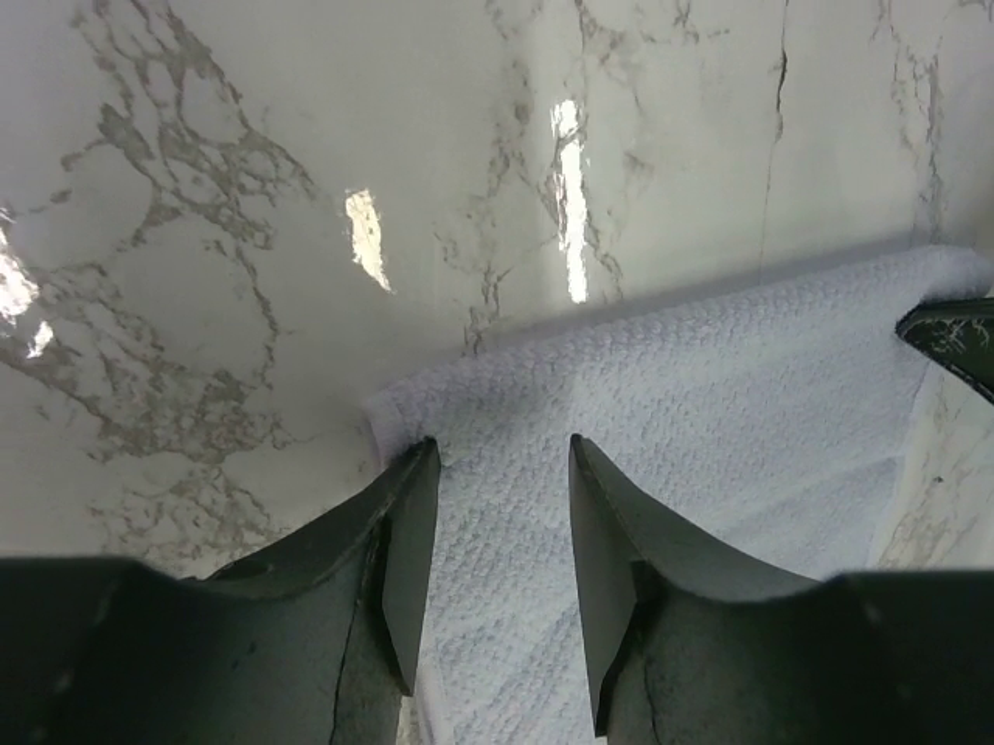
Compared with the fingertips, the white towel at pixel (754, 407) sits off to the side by 86 mm to the right.
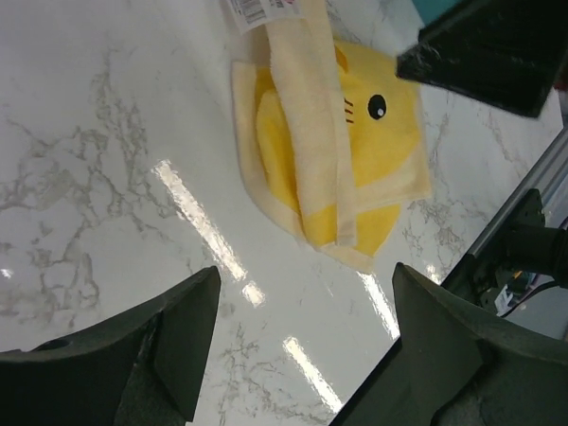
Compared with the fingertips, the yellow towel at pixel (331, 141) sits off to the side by 19 mm to the right.
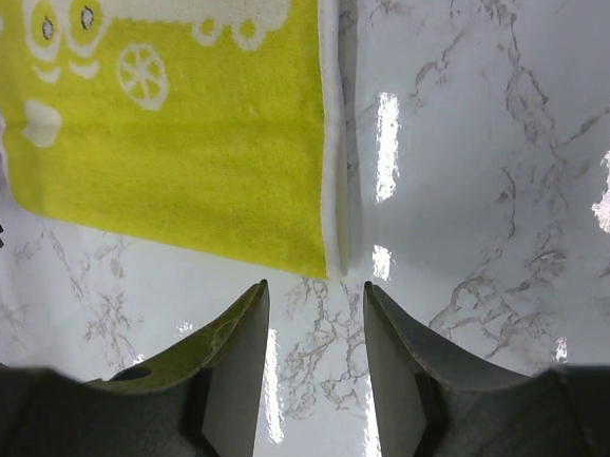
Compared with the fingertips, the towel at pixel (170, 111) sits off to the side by 67 mm to the left.
